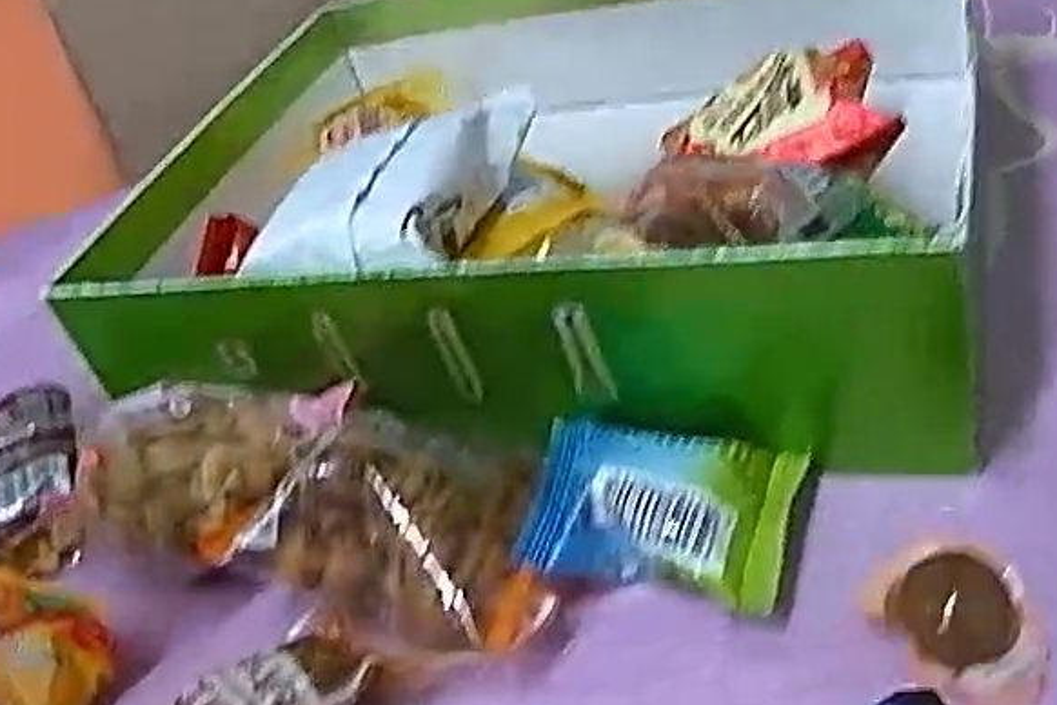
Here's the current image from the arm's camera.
To spot the green box @ (839, 357) near the end of an edge-to-edge sweep of the photo, should the sweep begin at the left or right edge?
Options: right | left
Answer:
left
Compared with the left side of the image, does the right side show more or less of the green box @ (839, 357)?
Options: more | less
Answer:
more
